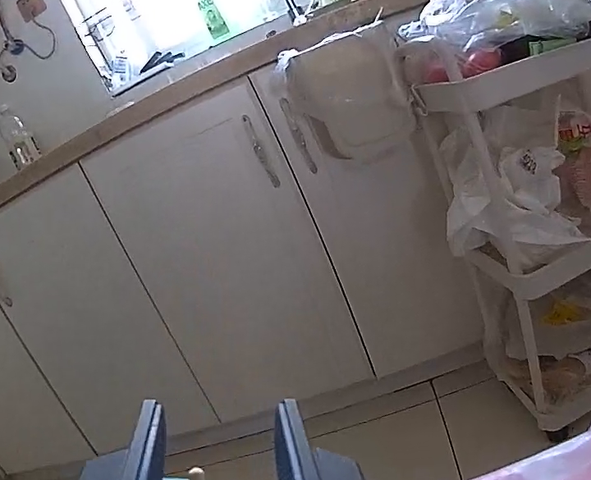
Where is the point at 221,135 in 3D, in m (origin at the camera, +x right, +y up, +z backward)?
(-0.131, 0.191, -0.901)

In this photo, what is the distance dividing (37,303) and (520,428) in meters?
1.039

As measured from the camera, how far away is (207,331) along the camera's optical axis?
102.8cm

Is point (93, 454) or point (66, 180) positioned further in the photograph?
point (93, 454)

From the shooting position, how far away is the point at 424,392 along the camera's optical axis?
104.4 centimetres

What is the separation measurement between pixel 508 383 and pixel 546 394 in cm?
12.2

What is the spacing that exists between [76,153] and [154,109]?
18.2 centimetres

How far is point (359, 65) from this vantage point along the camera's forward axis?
0.711m

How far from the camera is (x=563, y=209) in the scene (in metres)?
0.777

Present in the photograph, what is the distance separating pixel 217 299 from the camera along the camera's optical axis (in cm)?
100.3

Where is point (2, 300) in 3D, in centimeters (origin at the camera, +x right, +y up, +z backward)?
(-67.1, -12.9, -101.6)

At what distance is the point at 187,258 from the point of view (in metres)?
0.977

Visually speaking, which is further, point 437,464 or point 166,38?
point 166,38

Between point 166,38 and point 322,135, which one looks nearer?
point 322,135

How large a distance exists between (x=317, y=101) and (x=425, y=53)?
0.618 feet

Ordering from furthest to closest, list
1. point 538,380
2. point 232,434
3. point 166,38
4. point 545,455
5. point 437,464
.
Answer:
point 166,38 > point 232,434 > point 437,464 > point 538,380 > point 545,455

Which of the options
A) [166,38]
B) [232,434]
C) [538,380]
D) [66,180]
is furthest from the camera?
[166,38]

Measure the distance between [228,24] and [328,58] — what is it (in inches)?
30.91

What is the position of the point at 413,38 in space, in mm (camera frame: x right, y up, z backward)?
(173, 286, -669)

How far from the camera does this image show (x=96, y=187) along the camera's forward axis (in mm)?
934

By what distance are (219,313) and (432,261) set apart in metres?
0.438

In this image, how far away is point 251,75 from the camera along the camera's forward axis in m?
0.865

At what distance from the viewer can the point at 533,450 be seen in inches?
30.11
